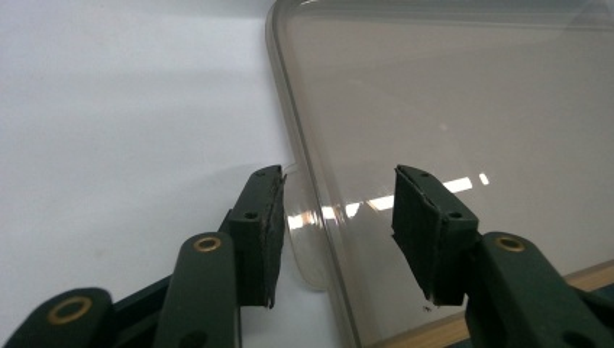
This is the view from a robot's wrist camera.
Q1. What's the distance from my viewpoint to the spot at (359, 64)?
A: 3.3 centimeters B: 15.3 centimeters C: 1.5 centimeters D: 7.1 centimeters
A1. B

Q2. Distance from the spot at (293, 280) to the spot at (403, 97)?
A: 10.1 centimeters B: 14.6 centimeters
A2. A

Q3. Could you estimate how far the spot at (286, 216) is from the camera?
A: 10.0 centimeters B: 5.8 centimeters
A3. A

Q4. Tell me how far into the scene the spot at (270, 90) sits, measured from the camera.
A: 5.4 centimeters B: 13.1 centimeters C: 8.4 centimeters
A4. B

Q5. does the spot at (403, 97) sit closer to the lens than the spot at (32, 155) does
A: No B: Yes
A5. A

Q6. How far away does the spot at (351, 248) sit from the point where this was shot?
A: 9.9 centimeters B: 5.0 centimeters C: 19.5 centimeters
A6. A

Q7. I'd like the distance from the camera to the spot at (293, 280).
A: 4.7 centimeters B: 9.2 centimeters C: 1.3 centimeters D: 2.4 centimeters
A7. B

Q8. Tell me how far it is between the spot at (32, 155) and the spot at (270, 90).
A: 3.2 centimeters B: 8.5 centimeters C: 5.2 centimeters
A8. B

